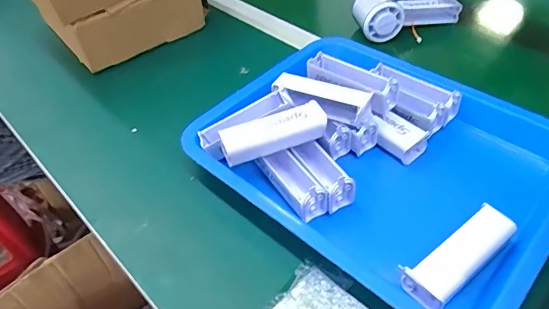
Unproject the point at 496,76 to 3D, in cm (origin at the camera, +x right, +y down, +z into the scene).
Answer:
(63.5, -22.4, 123.9)

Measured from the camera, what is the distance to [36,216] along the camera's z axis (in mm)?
1234

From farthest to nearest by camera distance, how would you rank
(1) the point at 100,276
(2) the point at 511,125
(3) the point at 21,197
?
(3) the point at 21,197 → (1) the point at 100,276 → (2) the point at 511,125

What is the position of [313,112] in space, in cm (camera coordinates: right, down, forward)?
(3.8, -4.0, 42.0)

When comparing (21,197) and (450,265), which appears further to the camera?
(21,197)

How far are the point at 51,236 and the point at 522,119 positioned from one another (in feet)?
4.064

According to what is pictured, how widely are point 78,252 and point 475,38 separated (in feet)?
3.685

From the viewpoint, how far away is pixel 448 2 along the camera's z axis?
0.638 meters

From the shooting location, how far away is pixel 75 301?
851mm

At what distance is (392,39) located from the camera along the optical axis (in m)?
0.624

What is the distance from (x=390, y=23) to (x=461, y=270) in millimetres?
383

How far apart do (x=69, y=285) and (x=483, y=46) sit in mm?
1185

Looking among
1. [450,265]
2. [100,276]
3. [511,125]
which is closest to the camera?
[450,265]

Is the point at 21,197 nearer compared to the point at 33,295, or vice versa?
the point at 33,295

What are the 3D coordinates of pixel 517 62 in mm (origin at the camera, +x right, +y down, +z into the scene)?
(679, -257, 1209)

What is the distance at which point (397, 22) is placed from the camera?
60.2 centimetres

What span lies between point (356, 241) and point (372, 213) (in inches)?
1.34

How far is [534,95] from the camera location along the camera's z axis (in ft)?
3.990

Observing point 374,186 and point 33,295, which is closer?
point 374,186

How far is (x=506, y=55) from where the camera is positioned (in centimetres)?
120.8

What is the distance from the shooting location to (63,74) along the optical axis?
935 mm

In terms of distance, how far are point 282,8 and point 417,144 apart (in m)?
0.667

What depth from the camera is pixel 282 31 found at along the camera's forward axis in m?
0.804
